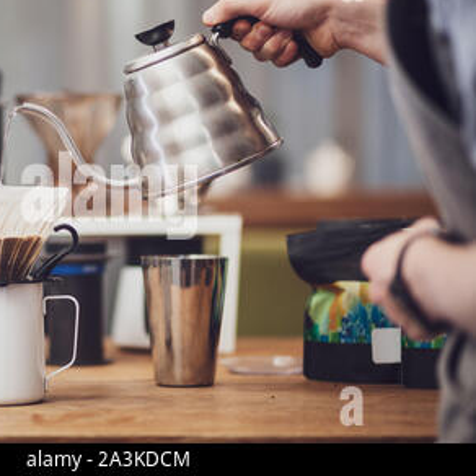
At its longest, the black cylindrical object on shelf @ (88, 302) measures roughly 13 cm.
The Euclidean distance from the black cylindrical object on shelf @ (88, 302) to the stainless steel gooseneck kettle @ (185, 114) measures 38 cm.
Comparing how far the stainless steel gooseneck kettle @ (185, 114) and the black cylindrical object on shelf @ (88, 302) are from the camera, the nearer is the stainless steel gooseneck kettle.
